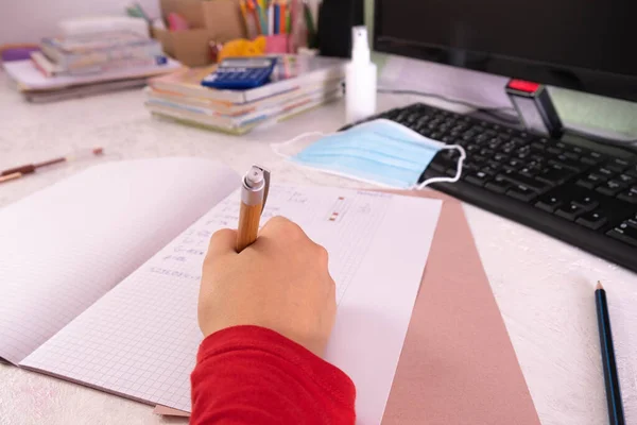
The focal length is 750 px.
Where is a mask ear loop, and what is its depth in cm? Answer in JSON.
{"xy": [446, 179], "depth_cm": 70.4}
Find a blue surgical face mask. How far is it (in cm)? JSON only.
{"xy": [375, 153], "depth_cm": 76.8}
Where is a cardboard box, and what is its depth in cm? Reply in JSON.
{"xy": [186, 46], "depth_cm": 119.2}
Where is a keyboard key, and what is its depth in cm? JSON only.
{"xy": [524, 181], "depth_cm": 66.9}
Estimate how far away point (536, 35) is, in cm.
74.9
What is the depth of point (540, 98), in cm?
78.0
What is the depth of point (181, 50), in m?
1.197
